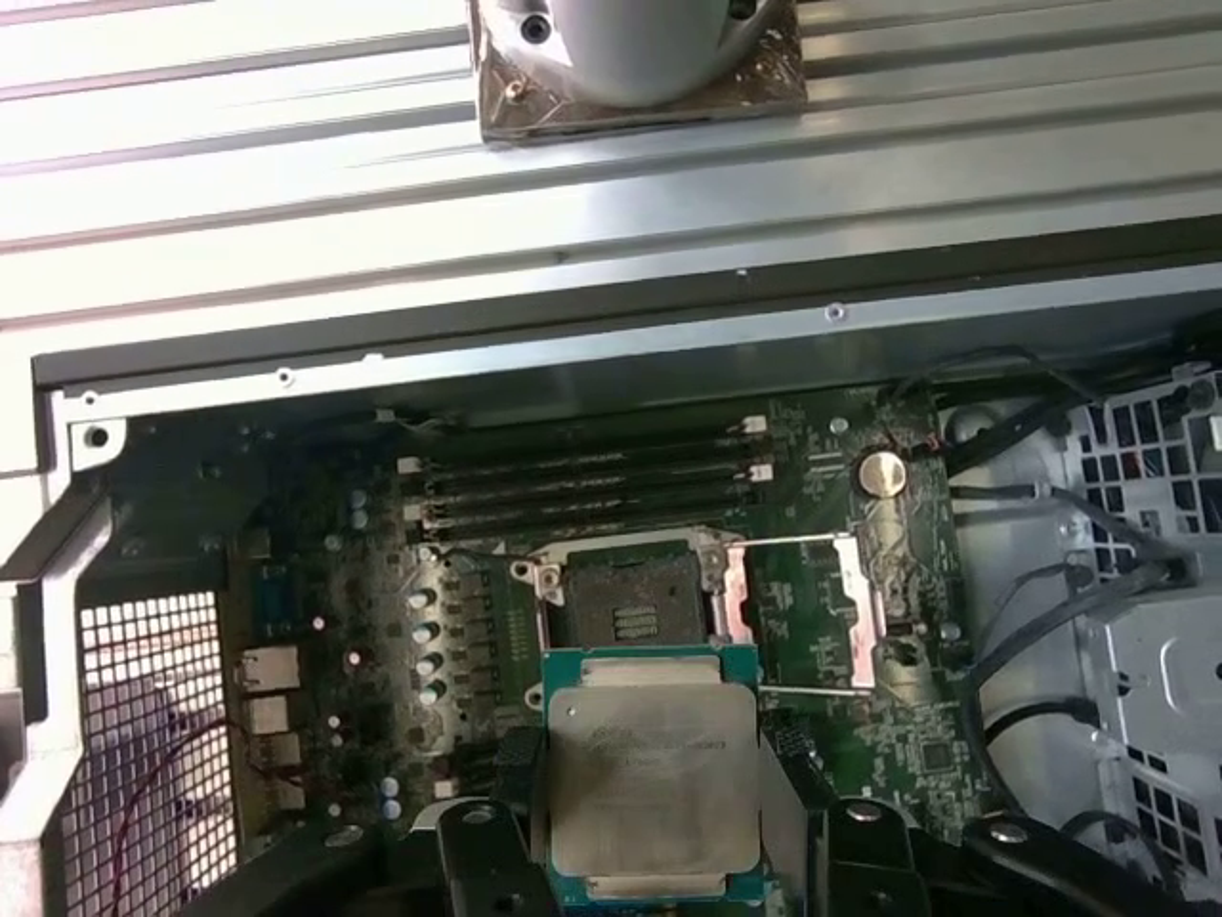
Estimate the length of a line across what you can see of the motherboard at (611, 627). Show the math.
Physical span ≈ 28.6 cm
Endpoints: (288, 643), (965, 610)
Span in pixels = sqrt((965 - 288)^2 + (643 - 610)^2) = 678 px
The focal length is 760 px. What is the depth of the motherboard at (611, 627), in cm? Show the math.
Depth = focal length * physical span / span in pixels = 760 * 28.6 / 678 = 32.1 cm
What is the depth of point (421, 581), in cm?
33.2
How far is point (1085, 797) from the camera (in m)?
0.333
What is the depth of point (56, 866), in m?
0.197
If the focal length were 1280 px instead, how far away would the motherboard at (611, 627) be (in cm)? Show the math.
Depth = focal length * physical span / span in pixels = 1280 * 28.6 / 678 = 54.0 cm
